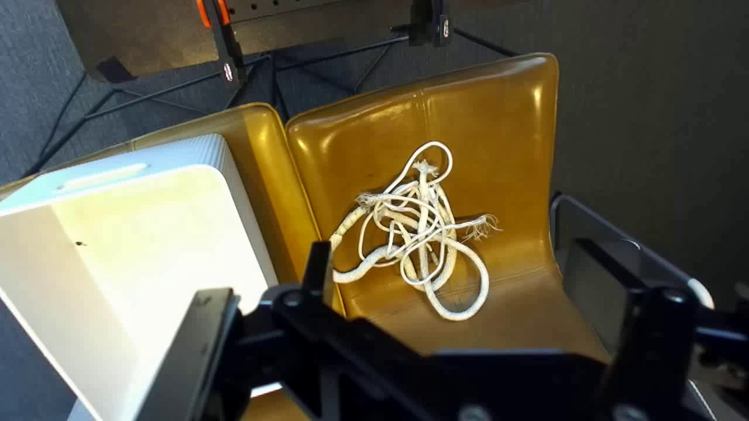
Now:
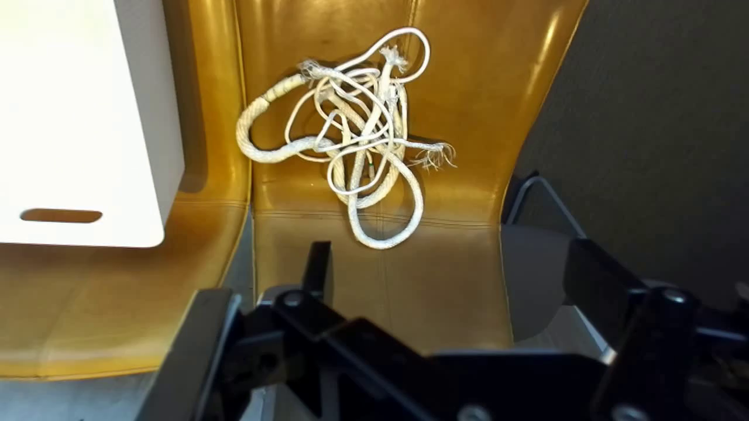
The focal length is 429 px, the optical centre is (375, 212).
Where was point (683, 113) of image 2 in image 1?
[667, 96]
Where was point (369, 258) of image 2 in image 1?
[459, 330]
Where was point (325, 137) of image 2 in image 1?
[392, 245]
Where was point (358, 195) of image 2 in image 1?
[431, 280]
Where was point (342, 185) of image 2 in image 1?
[415, 277]
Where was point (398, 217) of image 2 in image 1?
[468, 286]
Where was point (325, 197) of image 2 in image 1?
[404, 291]
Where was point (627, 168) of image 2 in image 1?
[639, 159]
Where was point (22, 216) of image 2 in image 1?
hidden
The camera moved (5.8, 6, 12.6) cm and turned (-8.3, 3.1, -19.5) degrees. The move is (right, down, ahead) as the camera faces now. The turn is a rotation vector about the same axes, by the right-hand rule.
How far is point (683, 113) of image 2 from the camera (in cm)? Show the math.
In image 1: (667, 96)
Lens distortion: small
Corrected for the turn = (667, 96) rotated by (8.3, -3.1, 19.5) degrees = (675, 136)
Disparity in y = 136 - 113 = 23 px
Pixels from centre = 136 - 212 = -76 px
Depth = (focal length · move down - pixels from centre · move ahead) / disparity = (429 · 6 - (-76) · 12.6) / 23 = (2574 - (-957.6)) / 23 = 3531.6 / 23 = 153.5 cm
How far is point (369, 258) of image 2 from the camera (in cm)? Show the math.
In image 1: (459, 330)
Lens distortion: small
Corrected for the turn = (459, 330) rotated by (8.3, -3.1, 19.5) degrees = (401, 282)
Disparity in x = 401 - 369 = 32 px
Pixels from centre = 401 - 375 = 26 px
Depth = (focal length · move right - pixels from centre · move ahead) / disparity = (429 · 5.8 - 26 · 12.6) / 32 = (2488.2 - 327.6) / 32 = 2160.6 / 32 = 67.5 cm
